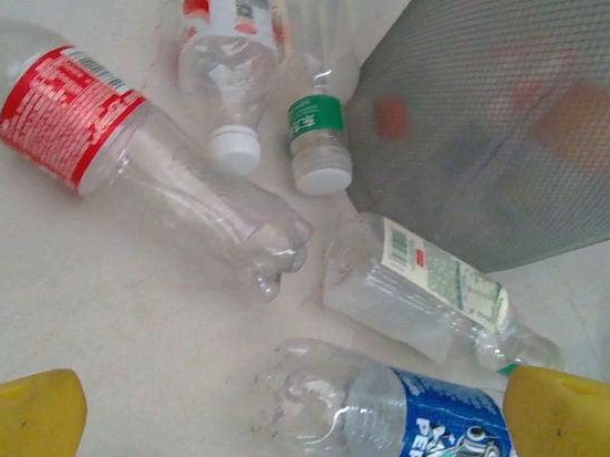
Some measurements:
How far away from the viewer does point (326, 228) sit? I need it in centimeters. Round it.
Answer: 32 cm
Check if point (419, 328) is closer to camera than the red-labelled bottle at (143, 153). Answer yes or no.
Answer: no
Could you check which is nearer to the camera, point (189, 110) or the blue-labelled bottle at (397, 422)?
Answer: the blue-labelled bottle at (397, 422)
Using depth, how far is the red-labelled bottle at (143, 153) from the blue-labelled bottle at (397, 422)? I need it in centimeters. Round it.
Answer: 19 cm
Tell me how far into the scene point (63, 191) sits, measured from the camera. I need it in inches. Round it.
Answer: 9 in
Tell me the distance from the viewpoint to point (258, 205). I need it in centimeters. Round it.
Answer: 24 cm
